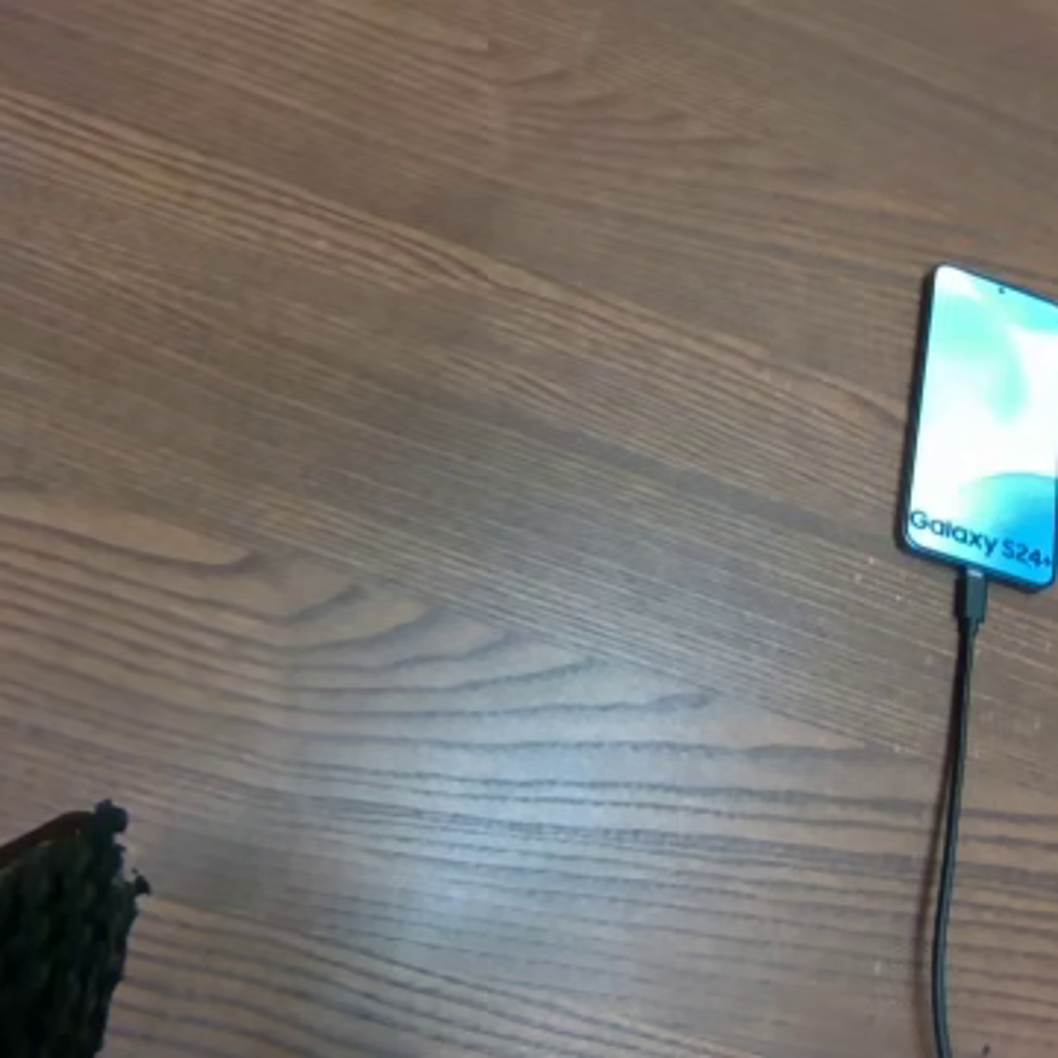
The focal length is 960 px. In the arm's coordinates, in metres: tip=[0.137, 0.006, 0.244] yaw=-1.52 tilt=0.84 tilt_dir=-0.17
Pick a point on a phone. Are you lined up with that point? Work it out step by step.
Phone: at (983, 474)
Spot straight below the gripper: (395, 882)
Gap right in the picture ≈ 0.248 m
Gap up in the picture ≈ 0.177 m
Picture right, in the arm's axes = (cos(yaw), sin(yaw)) = (cos(-1.52), sin(-1.52)) = (0.051, -0.999)
Picture up, in the arm's axes = (-sin(yaw), cos(yaw)) = (0.999, 0.051)
Move = gap right × picture right + gap up × picture up = 0.248 × (0.051, -0.999) + 0.177 × (0.999, 0.051) = (0.189, -0.239) m
New position = tip + move = (0.137, 0.006) + (0.189, -0.239) = (0.326, -0.233) m
Length of the move = √(0.189² + (-0.239)²) = 0.305 m
Lined up (within 0.02 m)? 0.305 ≥ 0.02, so no
